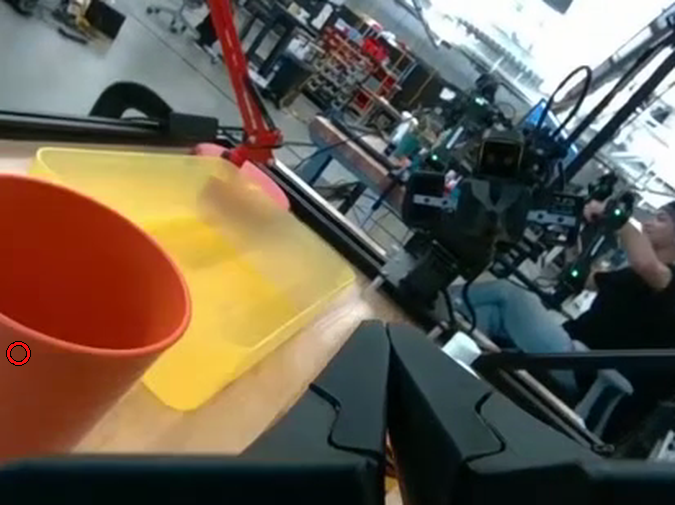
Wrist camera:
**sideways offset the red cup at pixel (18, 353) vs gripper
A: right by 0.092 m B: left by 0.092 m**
B

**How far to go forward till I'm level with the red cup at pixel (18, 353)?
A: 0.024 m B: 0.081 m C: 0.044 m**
A

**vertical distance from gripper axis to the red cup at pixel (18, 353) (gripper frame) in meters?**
down by 0.015 m

